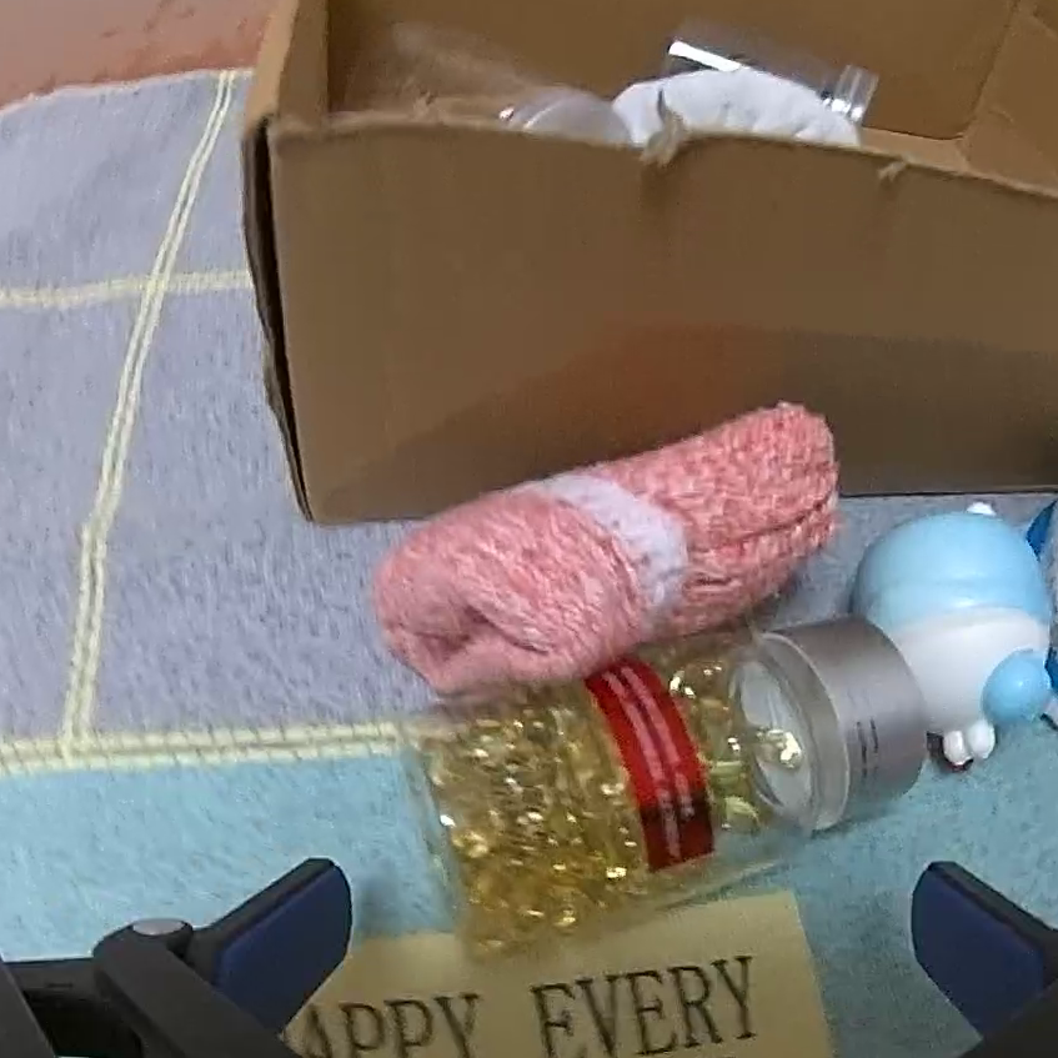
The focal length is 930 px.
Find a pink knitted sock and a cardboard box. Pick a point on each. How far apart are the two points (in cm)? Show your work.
Pink knitted sock: at (535, 581), depth ≈ 14.5 cm
Cardboard box: at (487, 304), depth ≈ 15.6 cm
Offset in the image plane ≈ 5.2 cm
Depth offset = 15.6 - 14.5 = 1.1 cm
Total distance = sqrt(offset in the image plane^2 + depth offset^2) = sqrt(5.2^2 + 1.1^2) = 5.3 cm
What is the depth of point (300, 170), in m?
0.124
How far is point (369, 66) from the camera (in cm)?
28.9
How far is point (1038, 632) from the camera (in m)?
0.183
